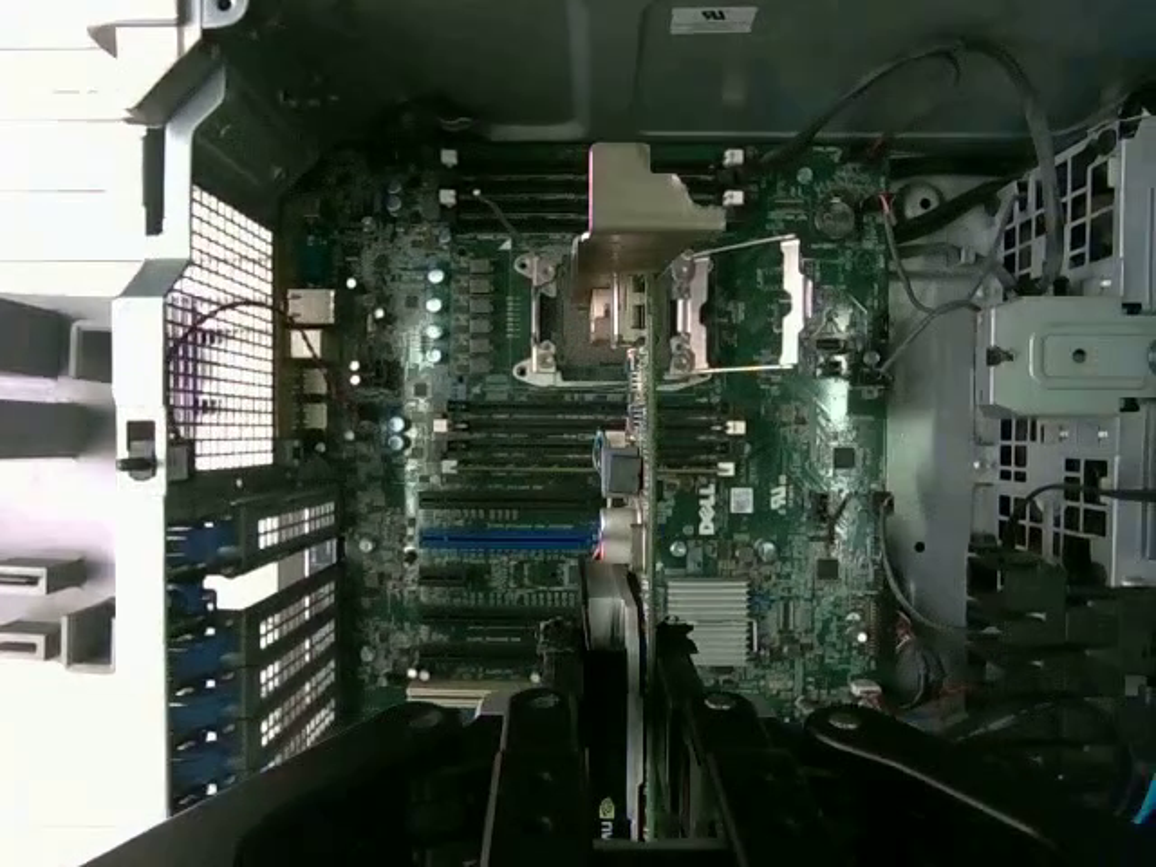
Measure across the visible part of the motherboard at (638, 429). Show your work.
Physical size ≈ 29.5 cm
Edges: (314, 434), (884, 426)
Apparent size = √((884 − 314)² + (434 − 426)²) = 570 px
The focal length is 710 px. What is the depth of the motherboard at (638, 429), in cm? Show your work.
Depth = focal length × physical size / apparent size = 710 × 29.5 / 570 = 36.7 cm
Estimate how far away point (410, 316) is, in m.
0.374
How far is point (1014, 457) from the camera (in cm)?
35.9
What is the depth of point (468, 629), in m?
0.376
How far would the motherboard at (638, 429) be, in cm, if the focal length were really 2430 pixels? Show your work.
Depth = focal length × physical size / apparent size = 2430 × 29.5 / 570 = 125.8 cm
